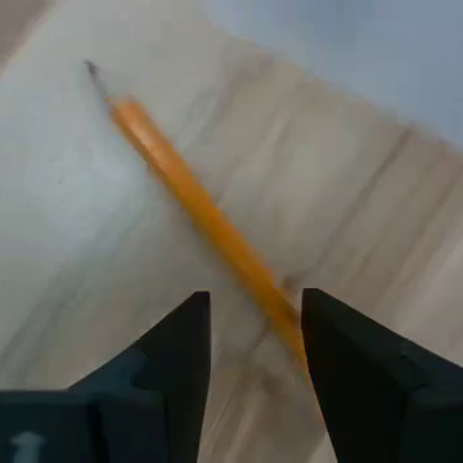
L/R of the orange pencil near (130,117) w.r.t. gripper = left
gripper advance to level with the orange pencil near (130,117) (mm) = 19
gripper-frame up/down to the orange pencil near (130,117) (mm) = up 47
